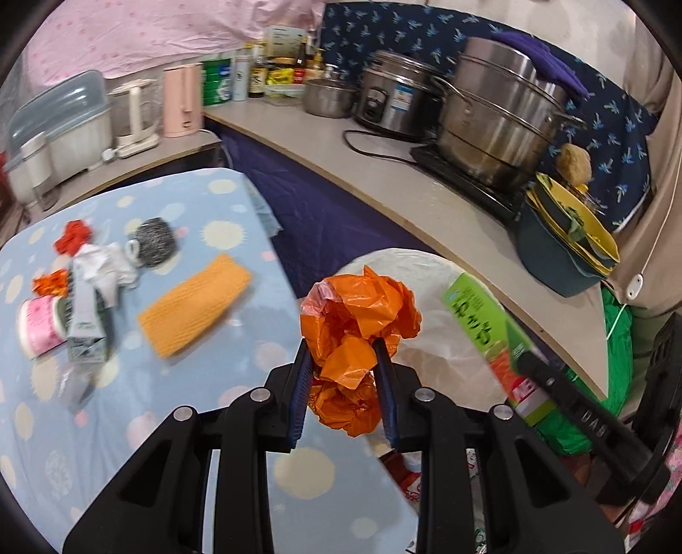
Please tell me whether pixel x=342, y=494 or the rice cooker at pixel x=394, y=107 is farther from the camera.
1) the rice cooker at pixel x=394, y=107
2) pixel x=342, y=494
1) the rice cooker at pixel x=394, y=107
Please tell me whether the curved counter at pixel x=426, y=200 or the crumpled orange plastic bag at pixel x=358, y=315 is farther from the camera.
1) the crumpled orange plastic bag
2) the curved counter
2) the curved counter
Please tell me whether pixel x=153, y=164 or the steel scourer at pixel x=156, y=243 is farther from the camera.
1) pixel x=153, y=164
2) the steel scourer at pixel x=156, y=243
1) pixel x=153, y=164
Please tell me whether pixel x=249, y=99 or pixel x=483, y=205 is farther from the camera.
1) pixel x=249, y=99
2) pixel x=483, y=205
1) pixel x=249, y=99
